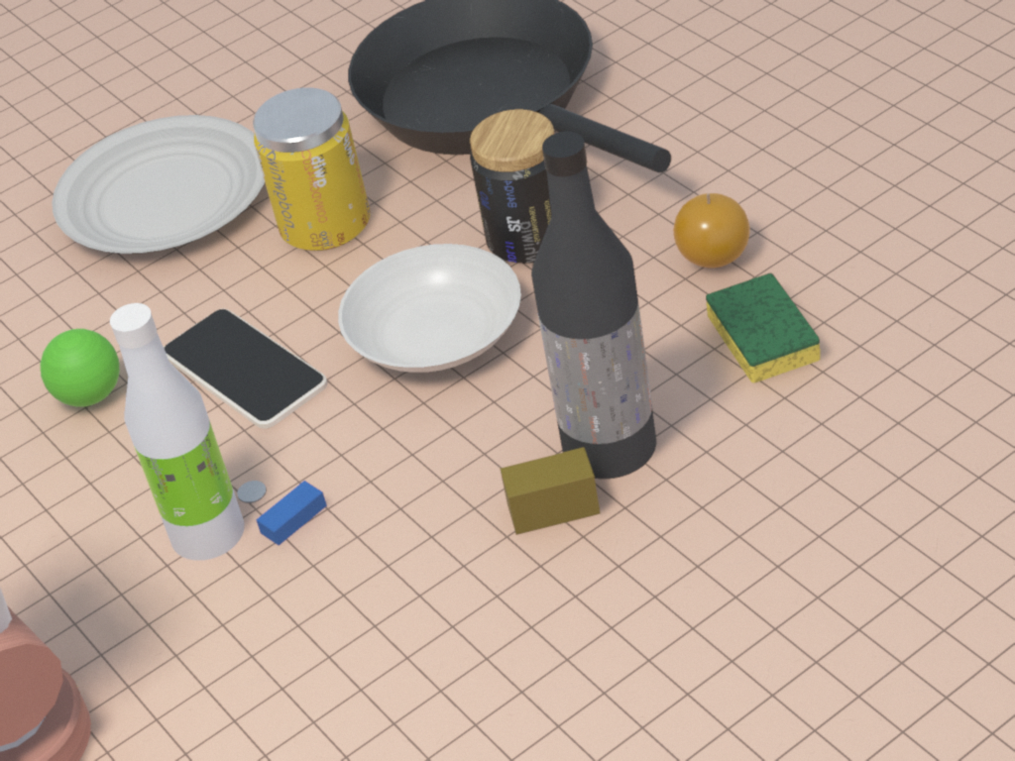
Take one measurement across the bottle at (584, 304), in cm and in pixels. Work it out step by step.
True span ≈ 7.4 cm
Opposite edges: (538, 313), (637, 296)
Span in the image = sqrt((637 - 538)^2 + (313 - 296)^2) = 100 px
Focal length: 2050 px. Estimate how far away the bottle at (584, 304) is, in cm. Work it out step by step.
Distance from the camera = focal length * true span / span in the image = 2050 * 7.4 / 100 = 151.7 cm
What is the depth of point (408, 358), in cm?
174.6
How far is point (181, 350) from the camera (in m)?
1.79
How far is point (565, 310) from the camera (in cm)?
149.9
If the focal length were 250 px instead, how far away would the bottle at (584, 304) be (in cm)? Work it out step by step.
Distance from the camera = focal length * true span / span in the image = 250 * 7.4 / 100 = 18.5 cm
